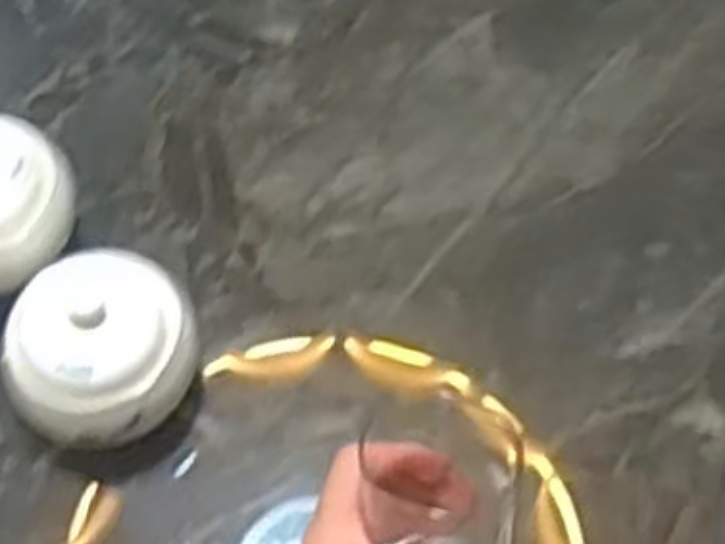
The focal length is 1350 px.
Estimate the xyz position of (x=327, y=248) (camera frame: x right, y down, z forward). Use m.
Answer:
(-0.021, -0.014, 0.827)

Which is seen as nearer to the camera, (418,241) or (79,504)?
(79,504)

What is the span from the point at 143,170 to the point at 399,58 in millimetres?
186

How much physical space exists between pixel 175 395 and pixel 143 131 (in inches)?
8.12

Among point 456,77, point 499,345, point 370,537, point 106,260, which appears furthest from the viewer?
point 456,77

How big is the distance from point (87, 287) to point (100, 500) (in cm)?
12.3

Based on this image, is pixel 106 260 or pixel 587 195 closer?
pixel 106 260

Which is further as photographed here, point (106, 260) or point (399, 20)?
point (399, 20)

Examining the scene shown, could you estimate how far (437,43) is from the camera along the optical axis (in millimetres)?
899

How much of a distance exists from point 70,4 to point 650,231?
41.2 cm

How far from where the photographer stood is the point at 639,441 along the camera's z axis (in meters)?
0.772

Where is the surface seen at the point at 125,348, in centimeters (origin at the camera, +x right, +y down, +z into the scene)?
(-12.3, 4.0, 70.5)

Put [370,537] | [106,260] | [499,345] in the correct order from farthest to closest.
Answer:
[499,345] → [106,260] → [370,537]

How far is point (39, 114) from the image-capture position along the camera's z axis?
858 mm

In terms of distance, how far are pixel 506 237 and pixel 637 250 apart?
7.9 centimetres

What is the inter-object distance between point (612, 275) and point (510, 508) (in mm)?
171

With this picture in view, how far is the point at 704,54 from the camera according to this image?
34.98 inches

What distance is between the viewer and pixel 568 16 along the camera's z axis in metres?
0.908

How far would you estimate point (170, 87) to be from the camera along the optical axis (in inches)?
34.64

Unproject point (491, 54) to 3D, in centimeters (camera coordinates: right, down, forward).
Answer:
(8.5, -14.4, 89.5)

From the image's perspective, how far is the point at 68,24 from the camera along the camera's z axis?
0.897 m

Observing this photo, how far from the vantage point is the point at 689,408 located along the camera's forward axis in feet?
2.561

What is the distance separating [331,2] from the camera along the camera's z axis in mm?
912
